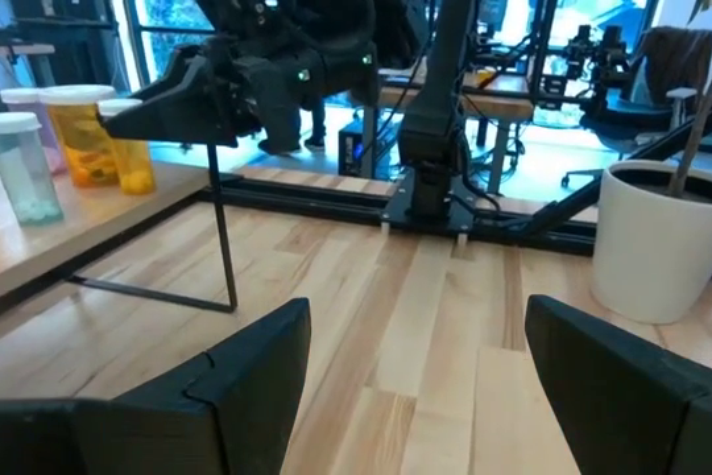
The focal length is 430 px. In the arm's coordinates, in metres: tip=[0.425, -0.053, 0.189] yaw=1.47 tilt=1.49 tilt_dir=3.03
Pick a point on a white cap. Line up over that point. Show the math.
White cap: at (7, 123)
Where the gripper would land: below the image
Error right in the image ≈ -0.216 m
Error up in the image ≈ 0.145 m
Image right, in the arm's axes = (cos(yaw), sin(yaw)) = (cos(1.47), sin(1.47)) = (0.101, 0.995)
Image up, in the arm's axes = (-sin(yaw), cos(yaw)) = (-0.995, 0.101)
Move = error right × image right + error up × image up = -0.216 × (0.101, 0.995) + 0.145 × (-0.995, 0.101) = (-0.166, -0.200) m
Goal = tip + move = (0.425, -0.053) + (-0.166, -0.200) = (0.259, -0.253) m
Distance to move = √((-0.166)² + (-0.200)²) = 0.260 m
Lined up already (within 0.02 m)? 0.260 ≥ 0.02, so no
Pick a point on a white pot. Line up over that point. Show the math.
White pot: at (669, 238)
Where the gripper would land: below the image
Error right in the image ≈ 0.247 m
Error up in the image ≈ 0.245 m
Image right, in the arm's axes = (cos(yaw), sin(yaw)) = (cos(1.47), sin(1.47)) = (0.101, 0.995)
Image up, in the arm's axes = (-sin(yaw), cos(yaw)) = (-0.995, 0.101)
Move = error right × image right + error up × image up = 0.247 × (0.101, 0.995) + 0.245 × (-0.995, 0.101) = (-0.219, 0.271) m
Goal = tip + move = (0.425, -0.053) + (-0.219, 0.271) = (0.206, 0.218) m
Distance to move = √((-0.219)² + 0.271²) = 0.348 m
Lined up already (within 0.02 m)? 0.348 ≥ 0.02, so no
